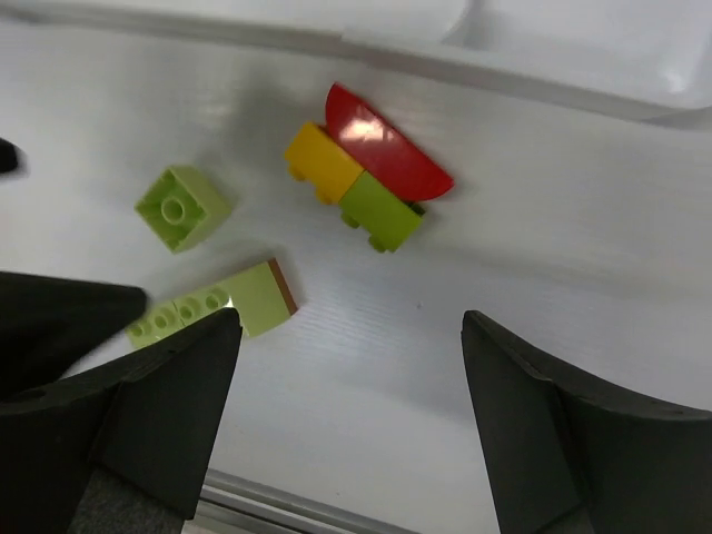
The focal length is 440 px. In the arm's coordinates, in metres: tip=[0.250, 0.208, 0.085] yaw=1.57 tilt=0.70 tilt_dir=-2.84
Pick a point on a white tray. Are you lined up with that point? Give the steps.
White tray: pixel (624, 58)
Going straight down, the gripper lands at: (390, 272)
Offset right in the image ~ 0.096 m
Offset up in the image ~ 0.095 m
Image right, in the arm's axes = (cos(yaw), sin(yaw)) = (cos(1.57), sin(1.57)) = (0.001, 1.000)
Image up, in the arm's axes = (-sin(yaw), cos(yaw)) = (-1.000, 0.001)
Move = offset right * image right + offset up * image up = 0.096 * (0.001, 1.000) + 0.095 * (-1.000, 0.001) = (-0.095, 0.096) m
New position = tip + move = (0.250, 0.208) + (-0.095, 0.096) = (0.155, 0.304) m
Length of the move = sqrt((-0.095)**2 + 0.096**2) = 0.135 m
Lined up (within 0.02 m)? 0.135 >= 0.02, so no
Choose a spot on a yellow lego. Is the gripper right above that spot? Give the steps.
Yellow lego: pixel (317, 160)
Going straight down, the gripper lands at: (390, 272)
Offset right in the image ~ -0.025 m
Offset up in the image ~ 0.054 m
Image right, in the arm's axes = (cos(yaw), sin(yaw)) = (cos(1.57), sin(1.57)) = (0.001, 1.000)
Image up, in the arm's axes = (-sin(yaw), cos(yaw)) = (-1.000, 0.001)
Move = offset right * image right + offset up * image up = -0.025 * (0.001, 1.000) + 0.054 * (-1.000, 0.001) = (-0.054, -0.025) m
New position = tip + move = (0.250, 0.208) + (-0.054, -0.025) = (0.196, 0.183) m
Length of the move = sqrt((-0.054)**2 + (-0.025)**2) = 0.060 m
Lined up (within 0.02 m)? 0.060 >= 0.02, so no
